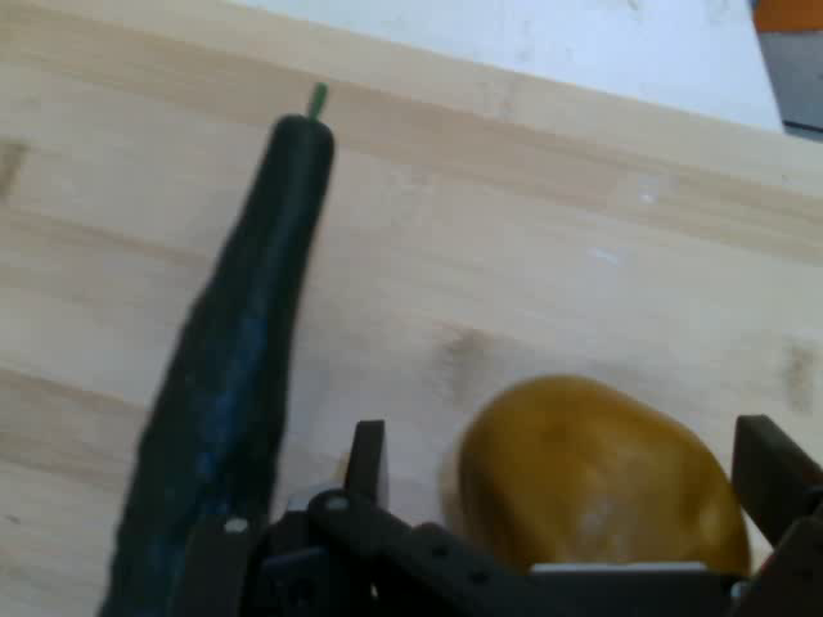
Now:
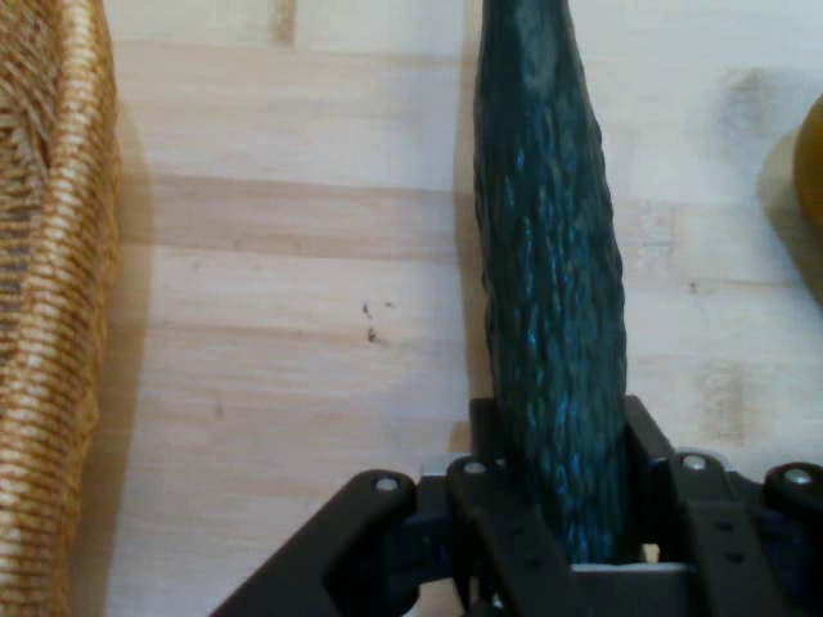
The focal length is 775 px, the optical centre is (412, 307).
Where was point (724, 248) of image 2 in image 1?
hidden
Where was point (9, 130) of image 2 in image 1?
out of view
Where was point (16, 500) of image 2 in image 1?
out of view
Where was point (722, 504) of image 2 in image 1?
on the gripper
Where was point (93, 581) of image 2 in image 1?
out of view
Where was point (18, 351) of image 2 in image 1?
out of view
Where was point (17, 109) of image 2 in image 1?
out of view
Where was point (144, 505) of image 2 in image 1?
out of view
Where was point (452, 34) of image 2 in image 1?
[176, 223]
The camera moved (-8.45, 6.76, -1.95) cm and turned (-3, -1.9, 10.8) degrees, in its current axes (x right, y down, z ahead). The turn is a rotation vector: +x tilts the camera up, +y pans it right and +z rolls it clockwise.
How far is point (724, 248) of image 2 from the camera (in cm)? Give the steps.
Match in image 1: hidden, so can't triangulate
Depth ≈ 23.7 cm
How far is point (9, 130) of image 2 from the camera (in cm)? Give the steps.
Match in image 1: out of view, so can't triangulate
Depth ≈ 24.9 cm
